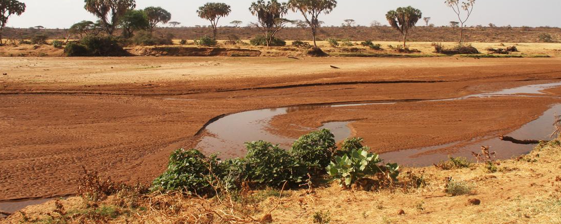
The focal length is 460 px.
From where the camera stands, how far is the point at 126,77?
915 inches

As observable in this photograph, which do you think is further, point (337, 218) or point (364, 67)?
point (364, 67)

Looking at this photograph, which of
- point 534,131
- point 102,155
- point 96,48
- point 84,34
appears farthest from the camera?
point 84,34

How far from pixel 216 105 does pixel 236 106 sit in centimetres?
71

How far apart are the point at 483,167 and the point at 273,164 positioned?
375cm

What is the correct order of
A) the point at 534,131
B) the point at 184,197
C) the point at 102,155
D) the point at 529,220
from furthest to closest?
1. the point at 534,131
2. the point at 102,155
3. the point at 184,197
4. the point at 529,220

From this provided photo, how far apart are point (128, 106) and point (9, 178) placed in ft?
25.1

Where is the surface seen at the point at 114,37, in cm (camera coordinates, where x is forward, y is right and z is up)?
(4139, -1473, 660)

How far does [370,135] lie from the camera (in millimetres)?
11795

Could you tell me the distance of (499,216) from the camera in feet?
16.1

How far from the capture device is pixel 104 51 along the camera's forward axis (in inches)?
1503

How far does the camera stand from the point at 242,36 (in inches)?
2704

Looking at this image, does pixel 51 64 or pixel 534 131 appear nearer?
pixel 534 131

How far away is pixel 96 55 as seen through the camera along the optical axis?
37.5 metres

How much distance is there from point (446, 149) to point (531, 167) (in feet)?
9.82

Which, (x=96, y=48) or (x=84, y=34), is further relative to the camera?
(x=84, y=34)

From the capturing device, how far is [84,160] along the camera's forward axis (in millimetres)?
9525

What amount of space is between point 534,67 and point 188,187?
98.1ft

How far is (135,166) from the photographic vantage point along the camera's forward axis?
9191mm

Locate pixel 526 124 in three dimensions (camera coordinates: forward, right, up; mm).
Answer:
(13474, 7353, -366)

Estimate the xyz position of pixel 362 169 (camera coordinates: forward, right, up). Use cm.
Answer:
(683, 123, -86)

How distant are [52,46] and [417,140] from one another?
124ft

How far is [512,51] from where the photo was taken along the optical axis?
43755 millimetres
